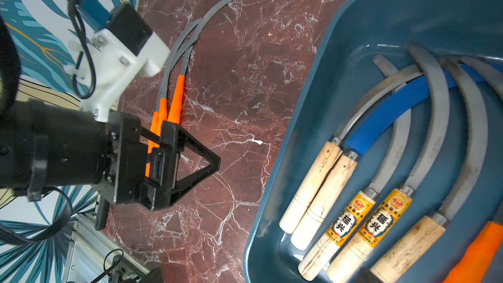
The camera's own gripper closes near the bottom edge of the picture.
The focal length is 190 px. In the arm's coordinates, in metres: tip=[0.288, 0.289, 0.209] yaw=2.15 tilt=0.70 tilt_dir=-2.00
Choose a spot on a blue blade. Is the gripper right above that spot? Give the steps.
Blue blade: pixel (414, 93)
Going straight down, the gripper lands at: (313, 225)
Error right in the picture ≈ 0.116 m
Error up in the picture ≈ 0.145 m
Picture right, in the arm's axes = (cos(yaw), sin(yaw)) = (cos(2.15), sin(2.15)) = (-0.547, 0.837)
Picture up, in the arm's axes = (-sin(yaw), cos(yaw)) = (-0.837, -0.547)
Move = error right × picture right + error up × picture up = 0.116 × (-0.547, 0.837) + 0.145 × (-0.837, -0.547) = (-0.185, 0.018) m
New position = tip + move = (0.288, 0.289) + (-0.185, 0.018) = (0.103, 0.307) m
Length of the move = √((-0.185)² + 0.018²) = 0.186 m
Lined up (within 0.02 m)? 0.186 ≥ 0.02, so no
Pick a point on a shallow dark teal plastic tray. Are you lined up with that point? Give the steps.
Shallow dark teal plastic tray: pixel (364, 30)
Going straight down, the gripper lands at: (313, 225)
Error right in the picture ≈ 0.068 m
Error up in the picture ≈ 0.219 m
Picture right, in the arm's axes = (cos(yaw), sin(yaw)) = (cos(2.15), sin(2.15)) = (-0.547, 0.837)
Picture up, in the arm's axes = (-sin(yaw), cos(yaw)) = (-0.837, -0.547)
Move = error right × picture right + error up × picture up = 0.068 × (-0.547, 0.837) + 0.219 × (-0.837, -0.547) = (-0.220, -0.063) m
New position = tip + move = (0.288, 0.289) + (-0.220, -0.063) = (0.068, 0.226) m
Length of the move = √((-0.220)² + (-0.063)²) = 0.229 m
Lined up (within 0.02 m)? 0.229 ≥ 0.02, so no
